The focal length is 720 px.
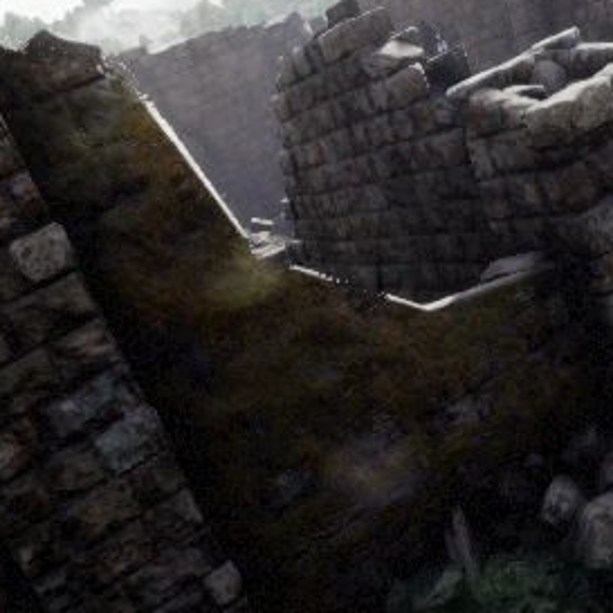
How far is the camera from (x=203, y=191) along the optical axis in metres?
5.55

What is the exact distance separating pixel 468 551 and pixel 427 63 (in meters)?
5.70

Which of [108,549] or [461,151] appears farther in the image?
[461,151]

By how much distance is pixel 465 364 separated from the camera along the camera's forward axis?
21.8 ft

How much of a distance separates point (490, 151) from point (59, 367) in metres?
4.74

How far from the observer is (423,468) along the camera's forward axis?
6612mm

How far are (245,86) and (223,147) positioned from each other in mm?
2276

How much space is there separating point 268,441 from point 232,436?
34cm

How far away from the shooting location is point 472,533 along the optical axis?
6522 millimetres

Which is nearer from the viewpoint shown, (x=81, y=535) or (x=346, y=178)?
(x=81, y=535)

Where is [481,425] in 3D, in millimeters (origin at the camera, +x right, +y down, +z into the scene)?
(1663, 1146, 6768)

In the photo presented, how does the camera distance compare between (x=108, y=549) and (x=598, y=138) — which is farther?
(x=598, y=138)

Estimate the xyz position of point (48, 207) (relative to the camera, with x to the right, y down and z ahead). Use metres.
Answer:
(-1.83, -0.68, 5.13)

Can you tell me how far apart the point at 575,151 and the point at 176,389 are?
4097mm

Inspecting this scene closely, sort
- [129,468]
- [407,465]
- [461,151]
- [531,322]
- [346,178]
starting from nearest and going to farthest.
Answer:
[129,468], [407,465], [531,322], [461,151], [346,178]

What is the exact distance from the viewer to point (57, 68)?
16.6 ft

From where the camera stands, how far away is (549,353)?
711cm

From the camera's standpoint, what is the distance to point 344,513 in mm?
6294

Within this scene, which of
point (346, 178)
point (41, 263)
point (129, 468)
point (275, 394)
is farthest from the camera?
point (346, 178)

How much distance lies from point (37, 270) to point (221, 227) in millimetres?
1452

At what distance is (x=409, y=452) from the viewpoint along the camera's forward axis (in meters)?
6.47

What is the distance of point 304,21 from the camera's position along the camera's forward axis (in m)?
29.6

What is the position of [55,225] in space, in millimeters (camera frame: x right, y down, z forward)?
(-1671, -523, 4817)
